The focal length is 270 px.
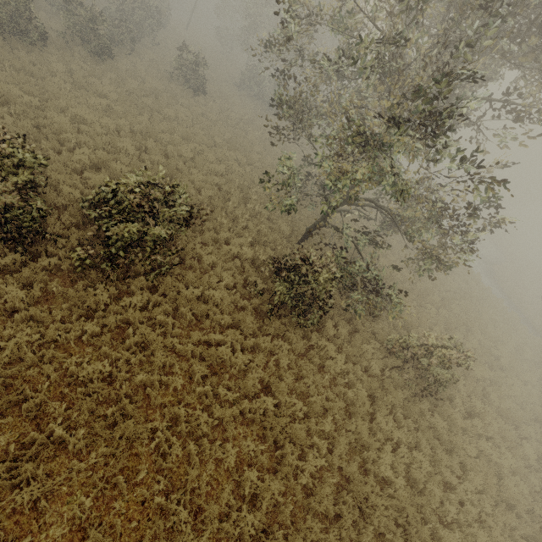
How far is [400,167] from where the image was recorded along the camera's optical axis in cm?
774

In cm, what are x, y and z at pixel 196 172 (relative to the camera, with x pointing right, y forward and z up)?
(-363, 1313, 478)

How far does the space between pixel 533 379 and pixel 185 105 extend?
28.1m

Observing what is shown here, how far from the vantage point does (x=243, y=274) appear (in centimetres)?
1048

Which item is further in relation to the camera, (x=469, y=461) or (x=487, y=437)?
(x=487, y=437)

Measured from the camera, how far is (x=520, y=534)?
8414 millimetres

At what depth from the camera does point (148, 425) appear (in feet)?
18.0

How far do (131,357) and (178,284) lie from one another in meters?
2.50

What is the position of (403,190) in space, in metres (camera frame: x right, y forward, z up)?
(2.86, 5.86, 1.75)

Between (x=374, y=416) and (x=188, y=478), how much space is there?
6042 mm

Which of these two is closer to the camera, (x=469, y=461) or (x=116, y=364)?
(x=116, y=364)

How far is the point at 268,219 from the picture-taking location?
14156 mm

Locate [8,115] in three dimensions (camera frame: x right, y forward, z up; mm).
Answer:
(-9128, 9438, 5412)

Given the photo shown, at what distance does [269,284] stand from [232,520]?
21.5 feet

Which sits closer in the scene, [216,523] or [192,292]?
[216,523]

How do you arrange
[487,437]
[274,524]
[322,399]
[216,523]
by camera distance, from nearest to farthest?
1. [216,523]
2. [274,524]
3. [322,399]
4. [487,437]

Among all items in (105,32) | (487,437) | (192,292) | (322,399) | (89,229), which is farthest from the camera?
(105,32)

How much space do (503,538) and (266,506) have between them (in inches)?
280

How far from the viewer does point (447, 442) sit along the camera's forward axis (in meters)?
9.18

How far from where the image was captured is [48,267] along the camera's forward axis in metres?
6.94

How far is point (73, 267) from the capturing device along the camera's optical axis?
24.0 ft

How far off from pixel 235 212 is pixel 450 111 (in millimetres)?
9029

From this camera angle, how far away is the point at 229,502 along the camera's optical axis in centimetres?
554
